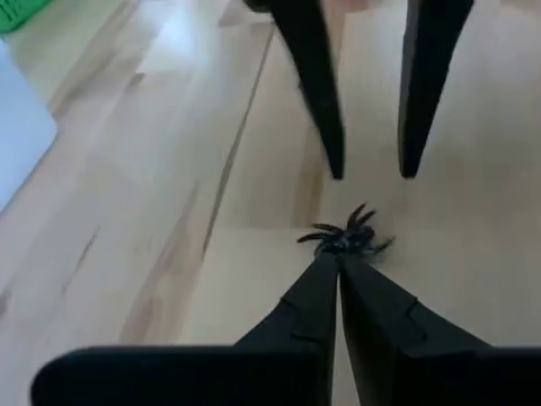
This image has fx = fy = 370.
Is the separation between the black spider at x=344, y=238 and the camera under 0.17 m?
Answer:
yes
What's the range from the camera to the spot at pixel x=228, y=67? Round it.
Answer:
The spot at pixel x=228, y=67 has a depth from the camera of 0.22 m.
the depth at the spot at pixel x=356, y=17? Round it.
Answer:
Looking through the camera, the spot at pixel x=356, y=17 is about 0.22 m away.
